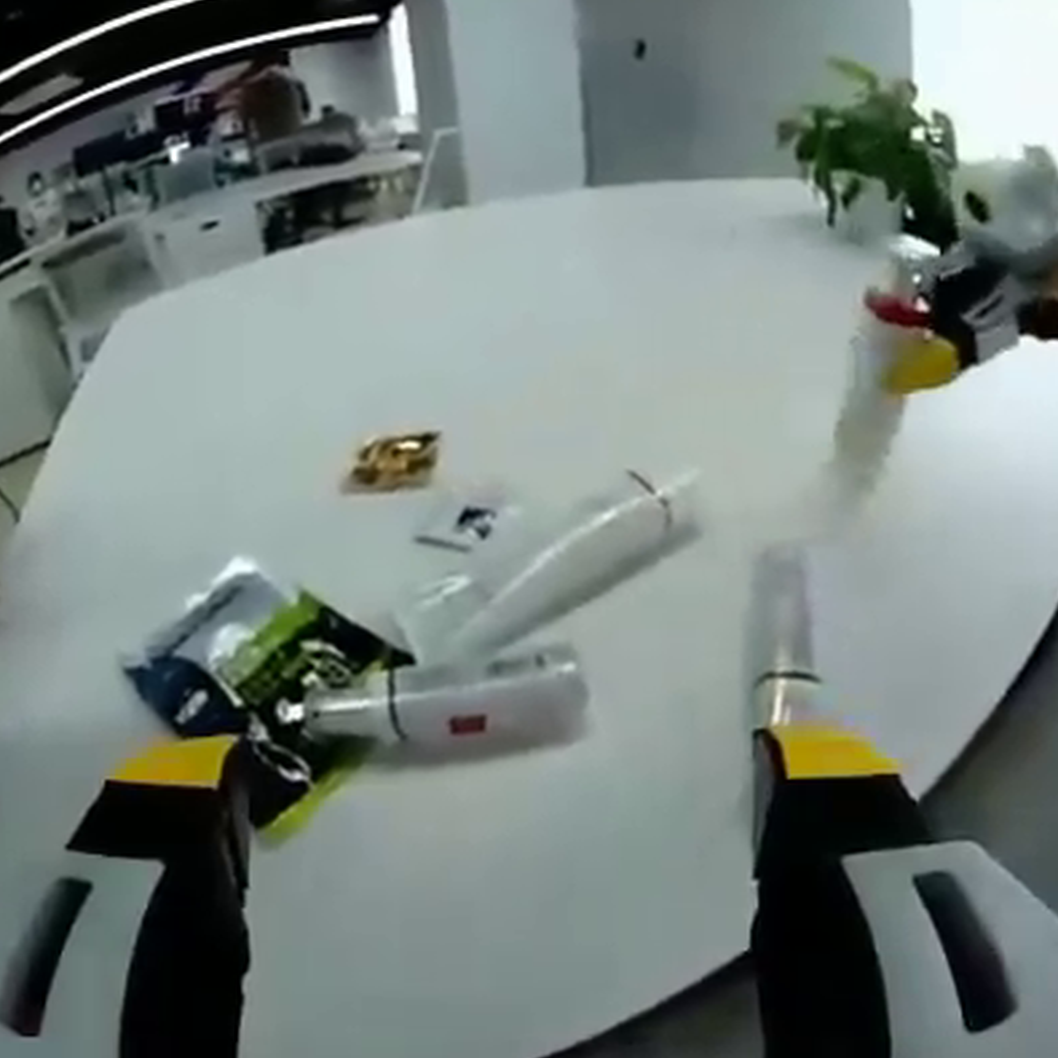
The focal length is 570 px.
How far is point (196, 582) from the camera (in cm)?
32.9
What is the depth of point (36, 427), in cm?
189.8
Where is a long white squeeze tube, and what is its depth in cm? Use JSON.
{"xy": [558, 574], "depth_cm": 30.7}
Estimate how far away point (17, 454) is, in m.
1.899
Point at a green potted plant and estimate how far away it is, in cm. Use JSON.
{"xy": [871, 137], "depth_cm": 69.0}
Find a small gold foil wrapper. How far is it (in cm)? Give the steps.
Pixel: (392, 462)
Endpoints: (354, 462), (435, 462)
Apparent size = 435 − 354 = 81 px
Physical size ≈ 6.2 cm
Distance from the camera = focal length × physical size / apparent size = 570 × 6.2 / 81 = 43.6 cm
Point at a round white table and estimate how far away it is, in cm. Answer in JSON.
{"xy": [705, 373], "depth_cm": 47.4}
